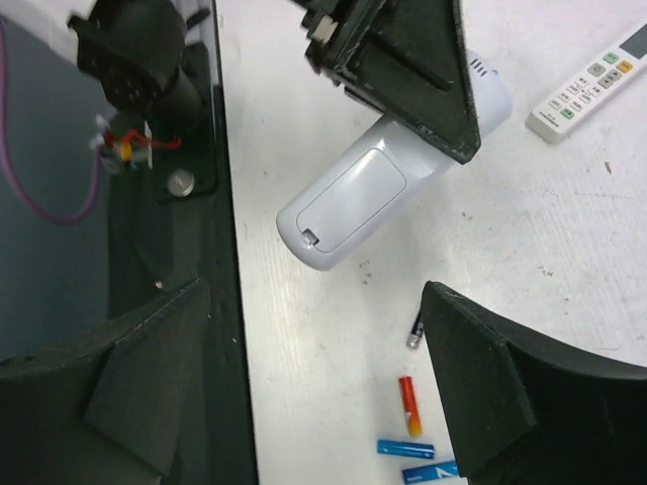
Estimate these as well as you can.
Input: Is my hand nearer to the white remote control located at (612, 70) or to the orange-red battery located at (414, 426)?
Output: the orange-red battery
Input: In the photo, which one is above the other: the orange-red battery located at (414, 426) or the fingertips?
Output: the fingertips
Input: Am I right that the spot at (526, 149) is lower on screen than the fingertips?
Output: no
